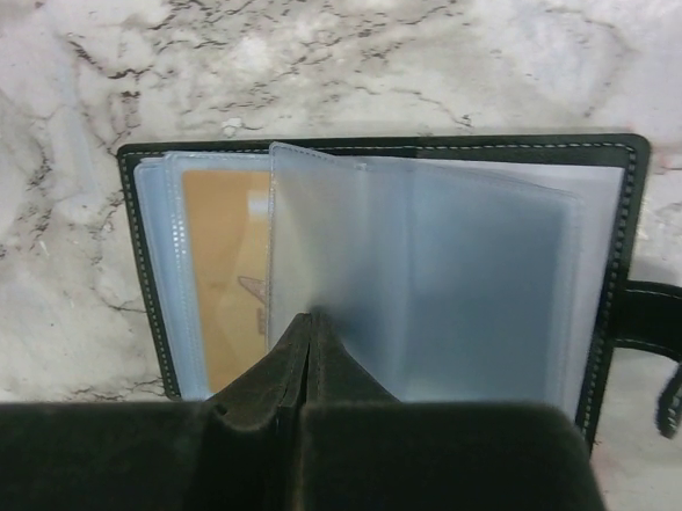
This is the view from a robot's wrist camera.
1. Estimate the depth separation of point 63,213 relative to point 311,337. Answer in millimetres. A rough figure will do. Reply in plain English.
Point 63,213 is 55 millimetres farther back.
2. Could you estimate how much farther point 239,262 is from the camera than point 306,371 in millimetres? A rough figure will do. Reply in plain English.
54 millimetres behind.
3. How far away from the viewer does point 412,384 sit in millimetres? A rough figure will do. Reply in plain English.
Point 412,384 sits about 159 millimetres away.
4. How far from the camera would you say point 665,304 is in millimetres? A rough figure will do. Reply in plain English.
I'd say 128 millimetres.
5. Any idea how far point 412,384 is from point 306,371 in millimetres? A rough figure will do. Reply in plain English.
~73 millimetres
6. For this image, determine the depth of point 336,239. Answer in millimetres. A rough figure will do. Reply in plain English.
I'd say 142 millimetres.
